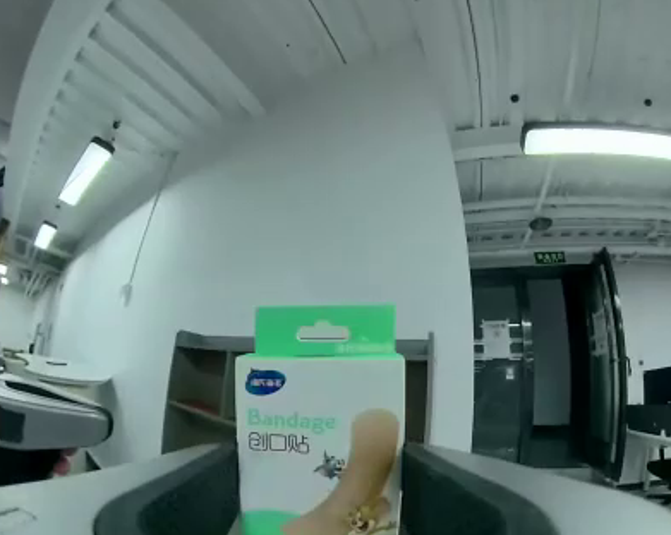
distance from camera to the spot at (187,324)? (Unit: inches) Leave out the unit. 40.9
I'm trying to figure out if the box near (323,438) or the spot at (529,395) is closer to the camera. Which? box near (323,438)
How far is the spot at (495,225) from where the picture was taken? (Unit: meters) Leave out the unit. 2.563
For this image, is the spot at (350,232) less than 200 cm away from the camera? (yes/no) Yes.
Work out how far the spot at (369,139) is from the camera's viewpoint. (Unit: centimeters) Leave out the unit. 99.5
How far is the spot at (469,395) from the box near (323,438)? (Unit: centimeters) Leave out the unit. 58.8
